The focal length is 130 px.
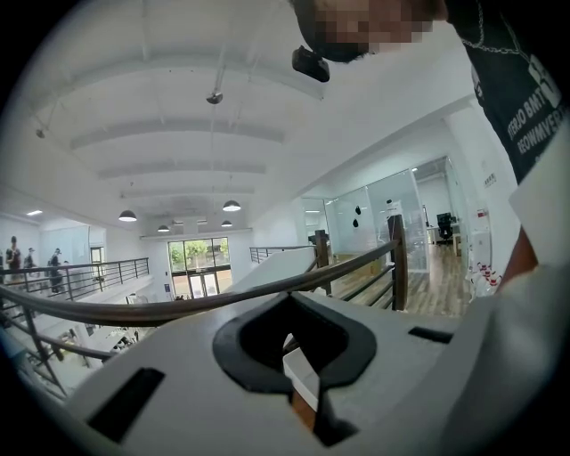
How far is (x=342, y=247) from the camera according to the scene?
4.495 meters

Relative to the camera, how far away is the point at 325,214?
14.780 feet

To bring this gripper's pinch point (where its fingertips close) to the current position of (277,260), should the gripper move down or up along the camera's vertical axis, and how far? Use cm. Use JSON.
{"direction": "down", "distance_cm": 50.3}

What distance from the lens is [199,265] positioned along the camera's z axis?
6.303m

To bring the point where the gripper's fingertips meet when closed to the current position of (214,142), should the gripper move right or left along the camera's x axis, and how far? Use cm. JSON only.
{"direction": "left", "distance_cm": 186.8}

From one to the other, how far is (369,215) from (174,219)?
8.058 metres

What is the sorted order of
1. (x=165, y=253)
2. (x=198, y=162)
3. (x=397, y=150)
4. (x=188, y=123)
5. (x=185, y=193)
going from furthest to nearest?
1. (x=165, y=253)
2. (x=185, y=193)
3. (x=198, y=162)
4. (x=188, y=123)
5. (x=397, y=150)

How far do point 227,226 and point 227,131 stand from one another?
4.978 metres

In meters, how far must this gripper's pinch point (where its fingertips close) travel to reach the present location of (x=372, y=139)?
2.043

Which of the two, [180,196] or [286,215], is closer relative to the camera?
[286,215]

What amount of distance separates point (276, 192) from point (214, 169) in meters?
2.282

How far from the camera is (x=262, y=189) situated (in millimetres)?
5037

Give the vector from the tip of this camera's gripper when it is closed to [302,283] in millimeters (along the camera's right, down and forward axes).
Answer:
(60, 191, 430)

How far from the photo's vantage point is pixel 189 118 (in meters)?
2.034

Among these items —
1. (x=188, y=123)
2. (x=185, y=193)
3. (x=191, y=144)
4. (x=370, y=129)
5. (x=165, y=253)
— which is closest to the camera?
(x=370, y=129)

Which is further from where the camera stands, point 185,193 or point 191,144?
point 185,193

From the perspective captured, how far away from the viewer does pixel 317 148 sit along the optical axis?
2.266 meters

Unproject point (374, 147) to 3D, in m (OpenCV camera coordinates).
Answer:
(1.173, -1.049, 1.450)

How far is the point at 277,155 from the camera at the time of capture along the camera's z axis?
12.152 ft

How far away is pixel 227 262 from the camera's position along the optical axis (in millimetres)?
6902

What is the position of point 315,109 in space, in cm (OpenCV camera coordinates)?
(57.9, -230.9, 212.3)

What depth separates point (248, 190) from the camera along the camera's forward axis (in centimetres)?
575.1

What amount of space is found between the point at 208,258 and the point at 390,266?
760.9 centimetres

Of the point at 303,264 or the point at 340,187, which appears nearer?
the point at 303,264

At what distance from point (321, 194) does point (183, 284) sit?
823.1cm

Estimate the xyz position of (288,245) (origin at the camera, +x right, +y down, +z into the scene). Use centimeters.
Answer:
(5.6, 60.5, 415.6)

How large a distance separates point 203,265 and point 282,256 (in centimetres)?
630.2
